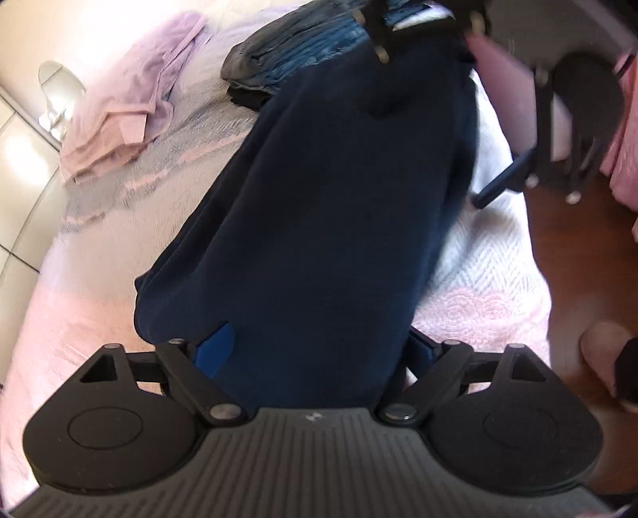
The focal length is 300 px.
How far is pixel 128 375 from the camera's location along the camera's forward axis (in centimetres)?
6.8

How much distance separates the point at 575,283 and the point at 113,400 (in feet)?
2.61

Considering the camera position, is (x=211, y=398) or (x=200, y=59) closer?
(x=211, y=398)

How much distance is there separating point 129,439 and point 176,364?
0.04 m

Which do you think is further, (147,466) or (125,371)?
(125,371)

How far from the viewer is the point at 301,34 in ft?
1.08

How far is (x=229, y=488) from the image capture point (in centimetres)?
3.8

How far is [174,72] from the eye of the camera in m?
0.64

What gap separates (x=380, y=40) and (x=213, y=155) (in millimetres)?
312

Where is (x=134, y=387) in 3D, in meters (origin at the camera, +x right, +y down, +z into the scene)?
(-0.048, 0.032, 0.062)

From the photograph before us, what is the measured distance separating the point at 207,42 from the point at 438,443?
1014mm

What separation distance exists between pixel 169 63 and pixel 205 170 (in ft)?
1.90

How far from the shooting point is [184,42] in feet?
2.13

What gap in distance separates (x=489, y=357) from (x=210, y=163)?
0.40 meters

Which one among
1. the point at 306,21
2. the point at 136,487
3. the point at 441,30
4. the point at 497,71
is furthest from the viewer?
the point at 497,71

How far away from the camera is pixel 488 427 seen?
0.163 feet

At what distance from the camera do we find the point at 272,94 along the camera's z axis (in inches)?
13.91

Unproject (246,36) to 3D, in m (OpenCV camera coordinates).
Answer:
(-0.189, -0.586, 0.586)

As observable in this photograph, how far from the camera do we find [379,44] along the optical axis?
0.14 meters

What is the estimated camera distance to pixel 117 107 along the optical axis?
55.8 cm

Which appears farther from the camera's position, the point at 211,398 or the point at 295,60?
the point at 295,60

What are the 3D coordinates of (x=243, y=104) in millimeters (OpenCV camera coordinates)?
(-114, -237, 390)

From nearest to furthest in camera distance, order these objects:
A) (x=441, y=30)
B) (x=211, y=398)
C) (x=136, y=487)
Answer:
(x=136, y=487)
(x=211, y=398)
(x=441, y=30)
